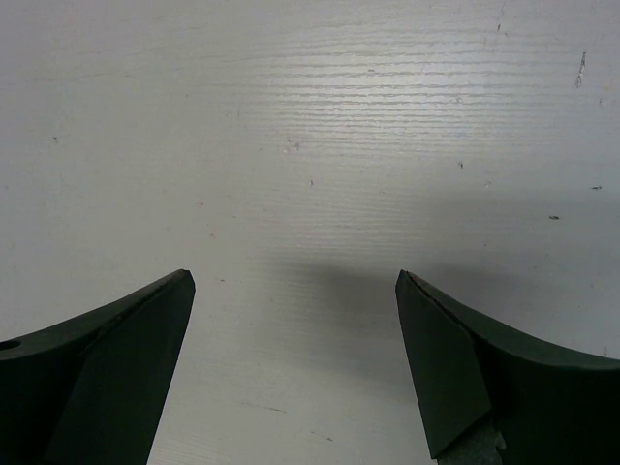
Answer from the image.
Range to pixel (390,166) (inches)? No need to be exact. ~8in
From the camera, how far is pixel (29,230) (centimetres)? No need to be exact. ~30cm
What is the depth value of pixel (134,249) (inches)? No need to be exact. ~11in
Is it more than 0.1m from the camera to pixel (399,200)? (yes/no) yes
